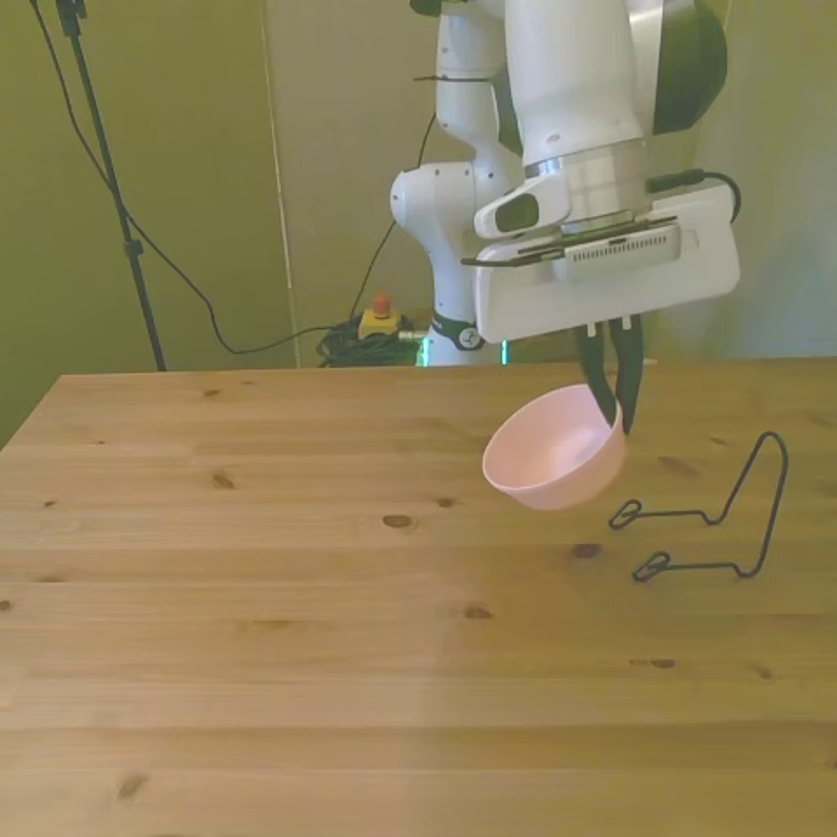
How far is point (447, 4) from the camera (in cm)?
84.4
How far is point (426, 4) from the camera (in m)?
0.845
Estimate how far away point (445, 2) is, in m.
0.841
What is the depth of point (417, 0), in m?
0.844
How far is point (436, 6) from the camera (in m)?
0.845
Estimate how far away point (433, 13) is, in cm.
86.0
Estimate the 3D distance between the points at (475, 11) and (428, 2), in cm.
6.2
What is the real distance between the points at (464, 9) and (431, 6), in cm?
4.2
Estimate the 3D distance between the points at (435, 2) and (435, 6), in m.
0.006
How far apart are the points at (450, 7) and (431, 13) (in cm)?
2.5
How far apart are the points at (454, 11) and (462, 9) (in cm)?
1.1
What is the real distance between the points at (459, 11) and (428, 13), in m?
0.039
